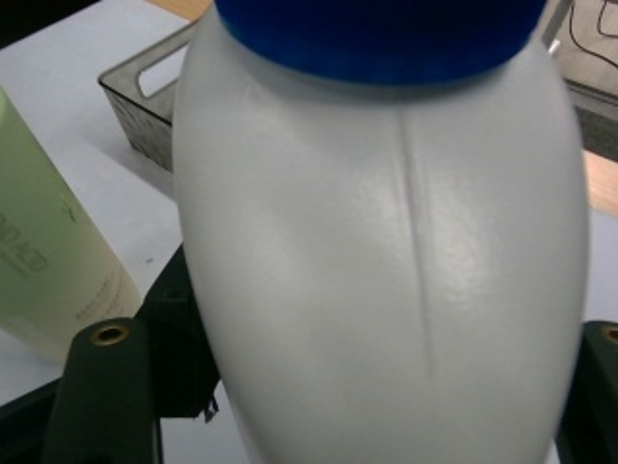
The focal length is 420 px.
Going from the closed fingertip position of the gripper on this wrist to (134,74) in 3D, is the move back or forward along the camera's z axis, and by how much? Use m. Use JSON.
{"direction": "forward", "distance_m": 0.237}

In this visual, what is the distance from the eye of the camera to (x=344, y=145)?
0.067 m

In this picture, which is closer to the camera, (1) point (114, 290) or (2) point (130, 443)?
(2) point (130, 443)

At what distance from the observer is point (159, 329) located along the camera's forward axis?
7.7cm

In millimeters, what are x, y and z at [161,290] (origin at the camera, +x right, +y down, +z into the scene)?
(-28, 11, 79)

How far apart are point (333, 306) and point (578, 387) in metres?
0.043

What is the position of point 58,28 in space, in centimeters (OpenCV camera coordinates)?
(-32.5, -26.5, 53.2)

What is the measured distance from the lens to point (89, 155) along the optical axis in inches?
15.80

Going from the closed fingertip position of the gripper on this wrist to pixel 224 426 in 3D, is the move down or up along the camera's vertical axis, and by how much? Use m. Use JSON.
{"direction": "down", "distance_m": 0.118}

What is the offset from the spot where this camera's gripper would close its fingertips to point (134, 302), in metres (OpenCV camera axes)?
(-0.132, 0.045, 0.187)

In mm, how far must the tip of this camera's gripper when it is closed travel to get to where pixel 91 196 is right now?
331

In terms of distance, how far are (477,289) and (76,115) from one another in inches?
18.90

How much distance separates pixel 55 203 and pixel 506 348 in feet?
0.679

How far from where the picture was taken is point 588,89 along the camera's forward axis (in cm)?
147.5

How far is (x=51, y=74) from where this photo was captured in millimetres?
476

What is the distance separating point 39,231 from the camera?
0.634ft

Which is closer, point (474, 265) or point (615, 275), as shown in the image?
point (474, 265)

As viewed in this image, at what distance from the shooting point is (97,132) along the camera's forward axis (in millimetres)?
420

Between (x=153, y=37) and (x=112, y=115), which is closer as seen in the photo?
(x=112, y=115)

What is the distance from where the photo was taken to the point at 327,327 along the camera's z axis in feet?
0.200

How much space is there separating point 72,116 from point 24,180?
303 millimetres

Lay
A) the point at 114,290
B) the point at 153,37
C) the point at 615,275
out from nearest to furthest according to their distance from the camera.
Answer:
the point at 114,290 → the point at 615,275 → the point at 153,37

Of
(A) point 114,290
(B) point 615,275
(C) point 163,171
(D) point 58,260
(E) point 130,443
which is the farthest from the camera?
(C) point 163,171

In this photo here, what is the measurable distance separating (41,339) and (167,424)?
93mm

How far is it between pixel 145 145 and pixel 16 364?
0.663ft

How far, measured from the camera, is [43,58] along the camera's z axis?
0.494 meters

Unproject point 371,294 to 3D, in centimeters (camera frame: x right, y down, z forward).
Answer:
(0.9, 0.9, 6.1)
